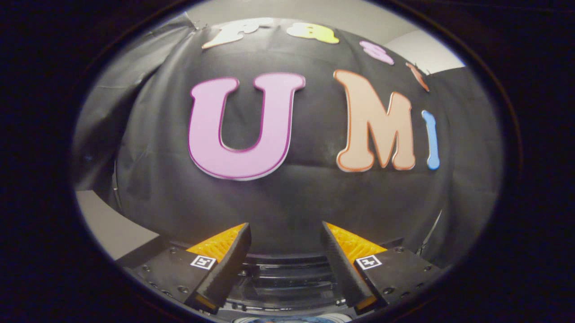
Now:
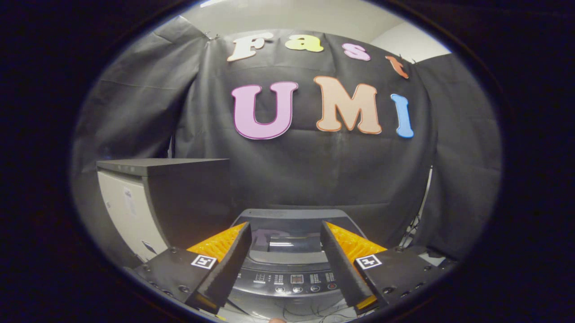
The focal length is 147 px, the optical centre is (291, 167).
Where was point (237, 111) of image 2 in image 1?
[195, 123]
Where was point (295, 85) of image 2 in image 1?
[301, 80]
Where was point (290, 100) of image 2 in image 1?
[290, 107]
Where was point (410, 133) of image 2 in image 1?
[437, 163]
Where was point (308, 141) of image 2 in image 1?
[316, 186]
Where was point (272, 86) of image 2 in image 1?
[258, 79]
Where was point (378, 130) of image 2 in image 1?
[412, 163]
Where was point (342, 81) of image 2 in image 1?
[372, 84]
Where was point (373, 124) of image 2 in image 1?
[408, 156]
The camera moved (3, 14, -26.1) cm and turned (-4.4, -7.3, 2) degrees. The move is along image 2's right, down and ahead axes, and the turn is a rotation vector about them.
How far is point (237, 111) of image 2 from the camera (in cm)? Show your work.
Same point in image 1: (195, 123)
Lens distortion: too large to triangulate
Depth by eye ≈ 57.4 cm
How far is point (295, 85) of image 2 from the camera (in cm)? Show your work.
Same point in image 1: (301, 80)
Lens distortion: too large to triangulate
Depth by eye ≈ 53.8 cm
